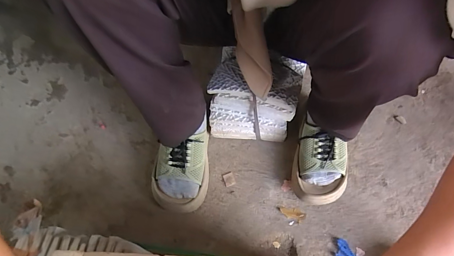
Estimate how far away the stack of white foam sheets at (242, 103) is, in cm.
58.7
